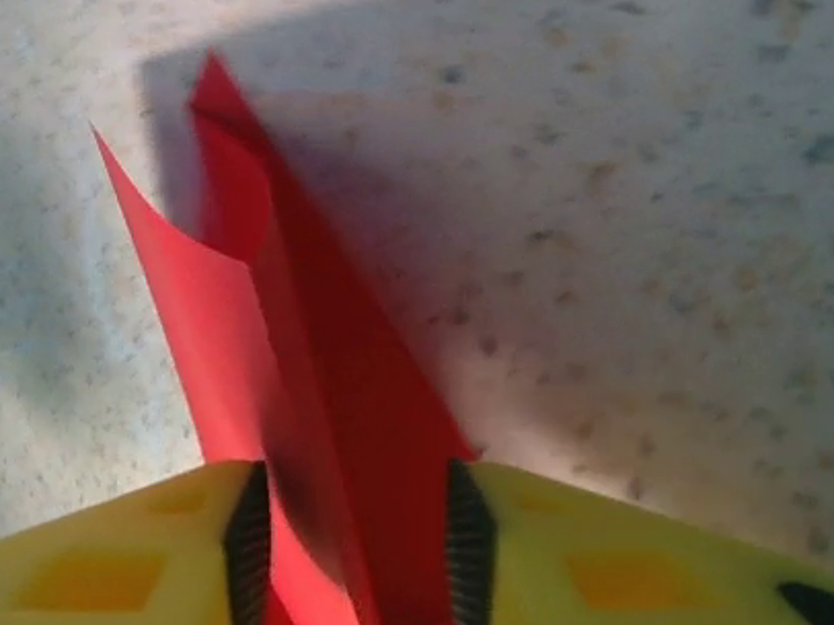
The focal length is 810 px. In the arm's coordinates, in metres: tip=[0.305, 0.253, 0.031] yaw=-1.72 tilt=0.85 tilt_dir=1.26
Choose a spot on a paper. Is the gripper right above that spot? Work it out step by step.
Paper: pixel (302, 379)
Where the gripper would land: (492, 417)
Gap right in the picture ≈ -0.027 m
Gap up in the picture ≈ -0.001 m
Picture right, in the arm's axes = (cos(yaw), sin(yaw)) = (cos(-1.72), sin(-1.72)) = (-0.149, -0.989)
Picture up, in the arm's axes = (-sin(yaw), cos(yaw)) = (0.989, -0.149)
Move = gap right × picture right + gap up × picture up = -0.027 × (-0.149, -0.989) + (-0.001) × (0.989, -0.149) = (0.003, 0.027) m
Target = tip + move = (0.305, 0.253) + (0.003, 0.027) = (0.308, 0.280) m
Length of the move = √(0.003² + 0.027²) = 0.027 m
Lined up (within 0.02 m)? 0.027 ≥ 0.02, so no
